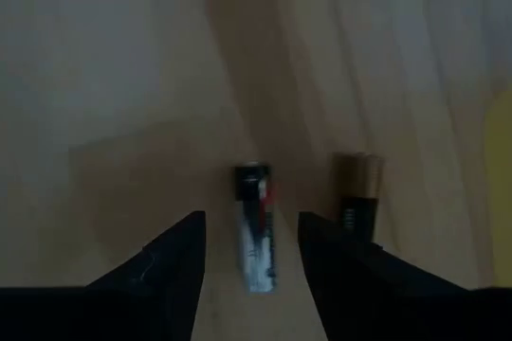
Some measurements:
Which way would a fan aimed from the silver-and-dark battery seen at x=255, y=227 at the gold-and-black battery seen at x=356, y=205 push the air, right or left as seen by the camera?
Right.
If I put my fingers on the left side of the gold-and-black battery seen at x=356, y=205, from the camera's view, are they between the gold-and-black battery seen at x=356, y=205 and the silver-and-dark battery seen at x=255, y=227?
Yes.
